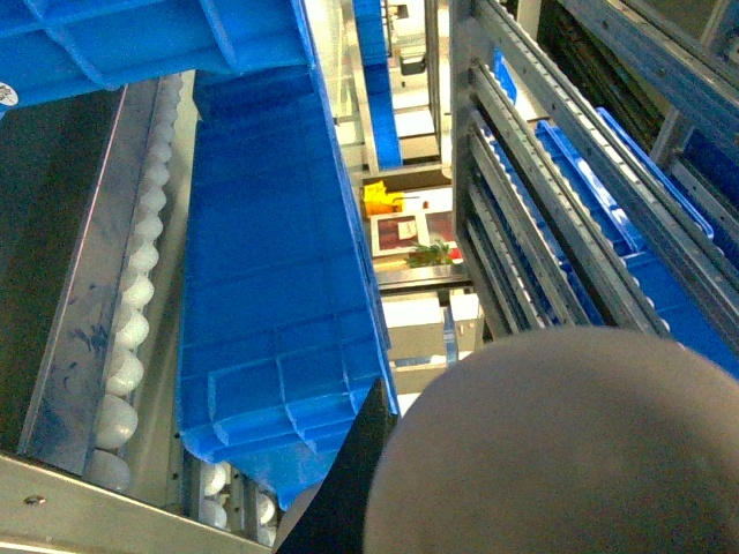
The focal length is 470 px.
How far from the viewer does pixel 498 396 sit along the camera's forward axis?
0.07m

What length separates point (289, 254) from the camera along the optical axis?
417mm

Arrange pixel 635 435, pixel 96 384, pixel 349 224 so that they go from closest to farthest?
pixel 635 435
pixel 96 384
pixel 349 224

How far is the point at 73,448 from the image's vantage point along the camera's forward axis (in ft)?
0.86

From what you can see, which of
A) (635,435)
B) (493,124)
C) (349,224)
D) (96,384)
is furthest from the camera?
(493,124)

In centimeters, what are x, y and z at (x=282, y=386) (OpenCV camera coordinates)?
(-7.1, 7.3, 33.7)

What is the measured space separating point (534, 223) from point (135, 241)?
92.5 centimetres

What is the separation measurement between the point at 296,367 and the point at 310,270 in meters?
0.09

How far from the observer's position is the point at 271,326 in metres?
0.37

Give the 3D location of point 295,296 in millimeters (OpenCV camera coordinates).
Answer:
(-70, 9, 385)

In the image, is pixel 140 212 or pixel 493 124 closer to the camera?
pixel 140 212

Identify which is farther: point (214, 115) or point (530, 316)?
point (530, 316)

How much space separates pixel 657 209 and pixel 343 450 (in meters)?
0.57

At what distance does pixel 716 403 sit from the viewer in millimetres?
63

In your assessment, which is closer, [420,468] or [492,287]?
[420,468]

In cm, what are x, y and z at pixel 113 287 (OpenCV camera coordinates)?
(-18.4, 0.2, 32.3)

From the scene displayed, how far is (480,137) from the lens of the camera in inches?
45.74

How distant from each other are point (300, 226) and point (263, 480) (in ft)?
0.86

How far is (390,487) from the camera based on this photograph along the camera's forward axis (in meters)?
0.07

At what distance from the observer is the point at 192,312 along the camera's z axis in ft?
1.26

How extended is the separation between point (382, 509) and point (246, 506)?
1.478 feet

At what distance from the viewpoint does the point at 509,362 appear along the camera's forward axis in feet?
0.25

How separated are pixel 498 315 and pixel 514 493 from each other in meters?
1.32
